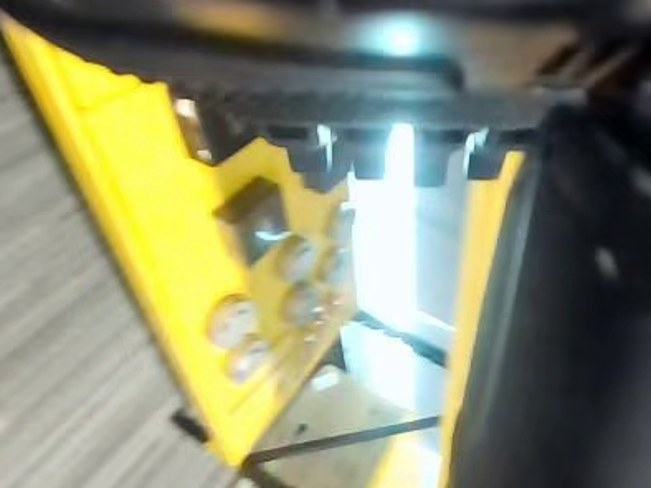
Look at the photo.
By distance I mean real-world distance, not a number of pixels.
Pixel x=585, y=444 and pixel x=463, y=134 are 6.2 cm apart.
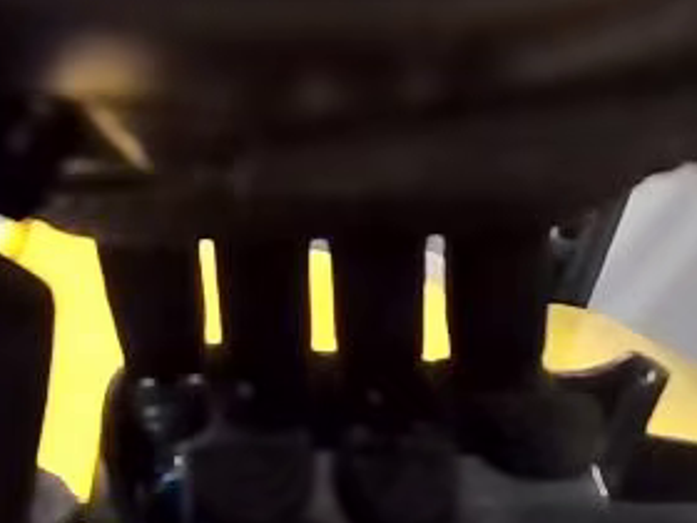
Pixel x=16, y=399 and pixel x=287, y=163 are 3.7 cm apart.
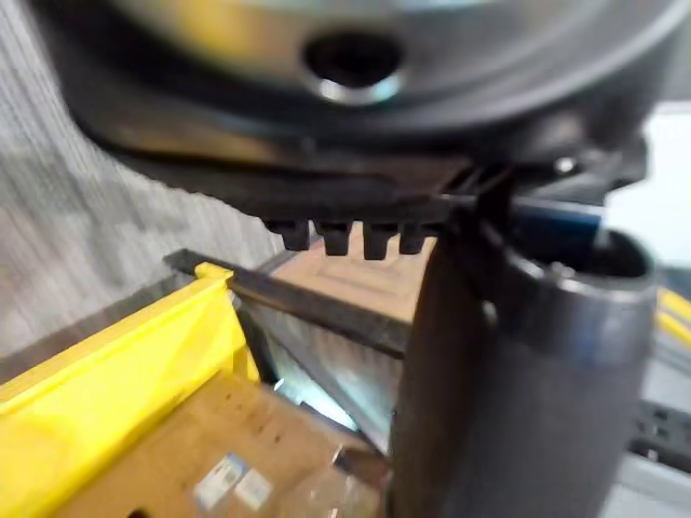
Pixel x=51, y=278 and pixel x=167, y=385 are 29.8 cm apart.
